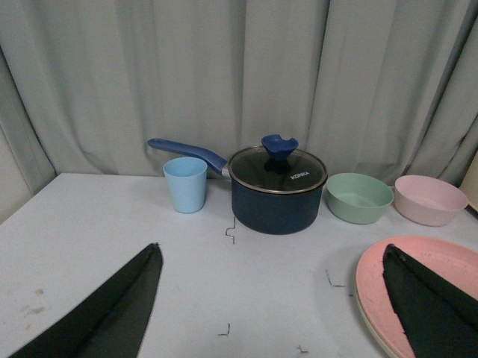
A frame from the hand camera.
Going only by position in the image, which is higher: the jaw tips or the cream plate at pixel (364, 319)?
The jaw tips are higher in the image.
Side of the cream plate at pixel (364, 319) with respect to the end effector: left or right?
Right.
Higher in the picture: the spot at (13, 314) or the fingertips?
The fingertips are higher in the picture.
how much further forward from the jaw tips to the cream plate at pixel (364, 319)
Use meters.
0.155 meters along the approach axis.
